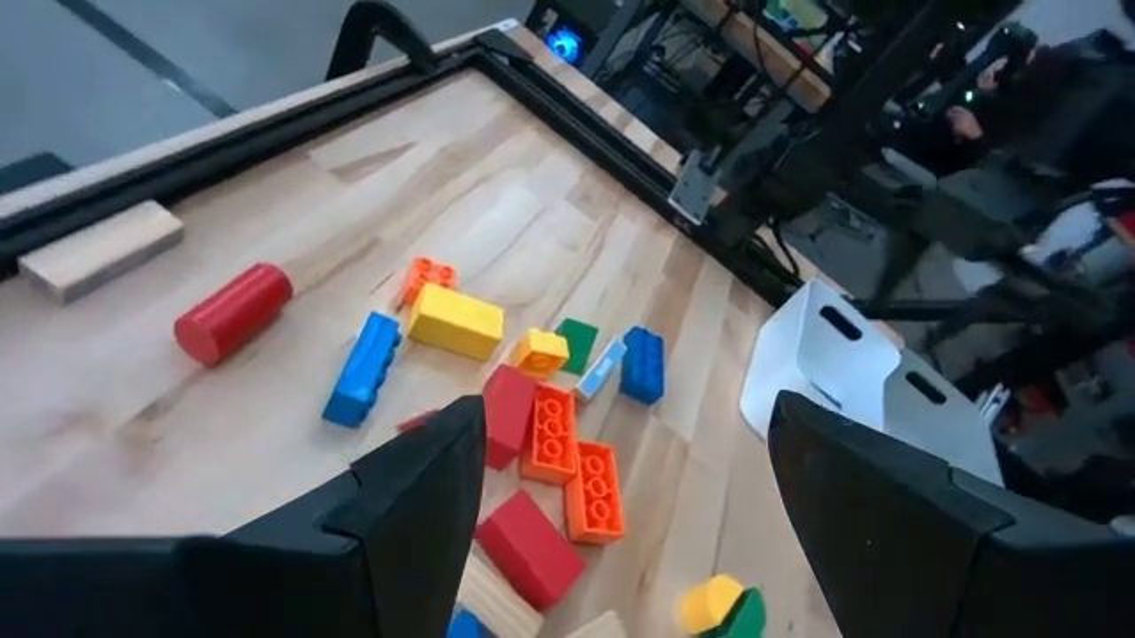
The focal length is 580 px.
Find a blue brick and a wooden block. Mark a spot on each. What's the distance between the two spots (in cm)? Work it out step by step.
Blue brick: pixel (352, 399), depth: about 32.1 cm
Wooden block: pixel (84, 259), depth: about 30.1 cm
Gap in the image plane: about 15.6 cm
Depth gap = 32.1 - 30.1 = 2.0 cm
Straight-line distance = sqrt(gap in the image plane^2 + depth gap^2) = sqrt(15.6^2 + 2.0^2) = 15.7 cm
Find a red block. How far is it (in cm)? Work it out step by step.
Location: (529, 550)
Opposite edges: (495, 512), (565, 592)
Size in the image = sqrt((565 - 495)^2 + (592 - 512)^2) = 106 px
Actual size: about 5.9 cm
Distance from the camera = focal length * actual size / size in the image = 580 * 5.9 / 106 = 32.3 cm
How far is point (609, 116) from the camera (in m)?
0.799
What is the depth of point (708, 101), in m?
3.048
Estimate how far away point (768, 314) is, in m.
0.708
